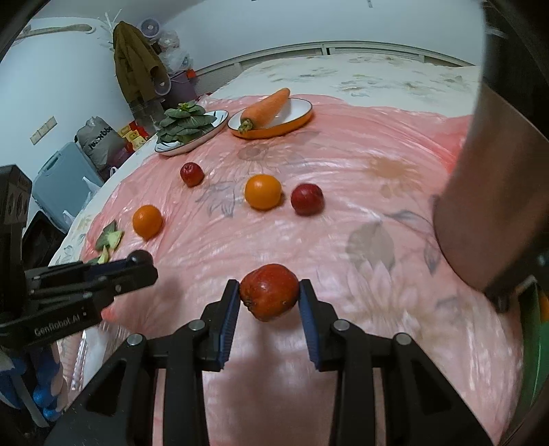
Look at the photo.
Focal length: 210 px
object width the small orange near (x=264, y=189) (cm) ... 4
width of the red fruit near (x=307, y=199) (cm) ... 3
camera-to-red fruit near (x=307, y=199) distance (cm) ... 20
